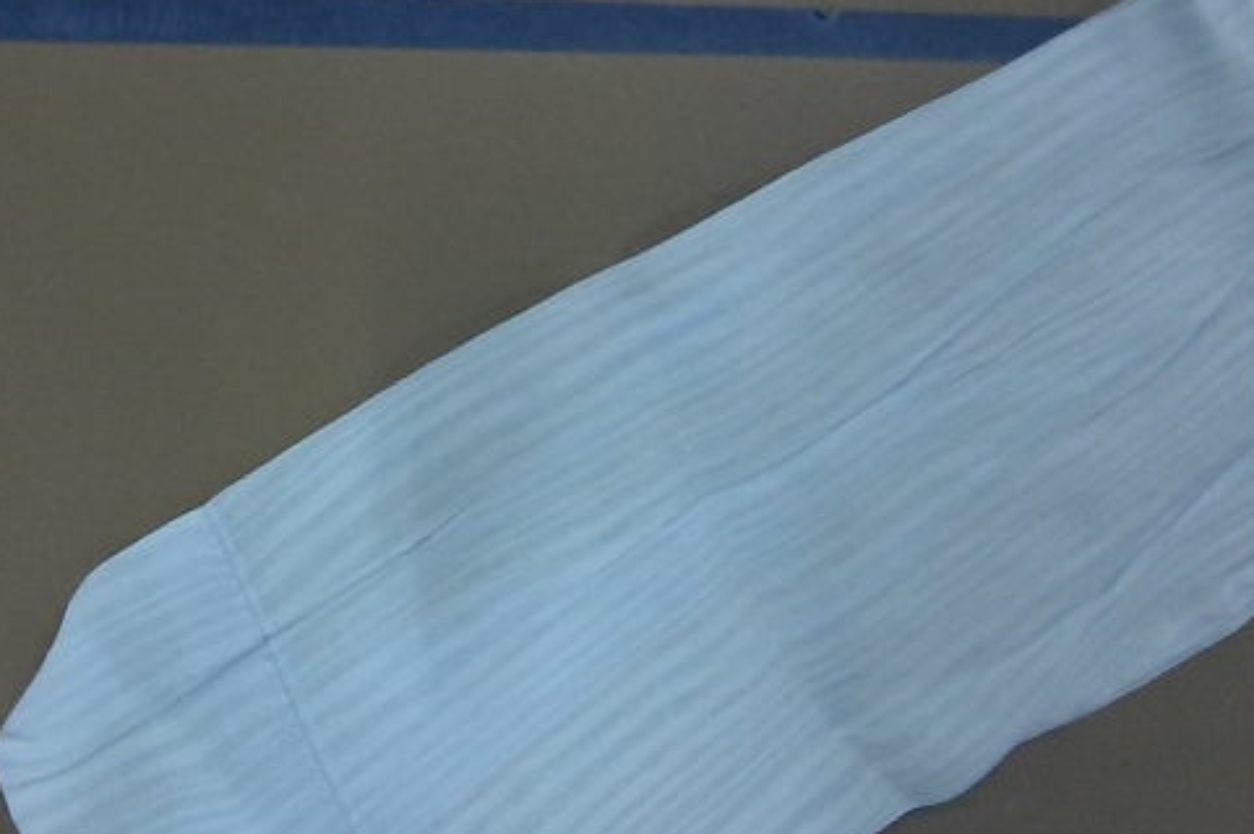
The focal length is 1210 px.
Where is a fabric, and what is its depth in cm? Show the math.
Position in the image: (718, 561)
Edges: (608, 269), (936, 799)
Apparent size = √((936 - 608)² + (799 - 269)²) = 623 px
True size ≈ 12.7 cm
Distance = focal length × true size / apparent size = 1210 × 12.7 / 623 = 24.7 cm
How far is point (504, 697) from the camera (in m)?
0.223
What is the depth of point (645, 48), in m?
0.235
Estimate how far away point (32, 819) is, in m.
0.203
